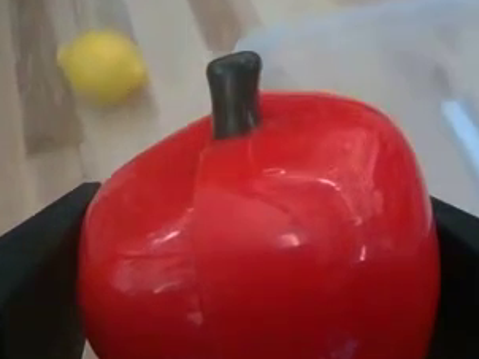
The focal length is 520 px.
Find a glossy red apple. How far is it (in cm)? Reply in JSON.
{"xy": [259, 275], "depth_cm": 6.1}
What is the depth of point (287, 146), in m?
0.072
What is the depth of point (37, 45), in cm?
37.5
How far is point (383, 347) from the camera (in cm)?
6.3
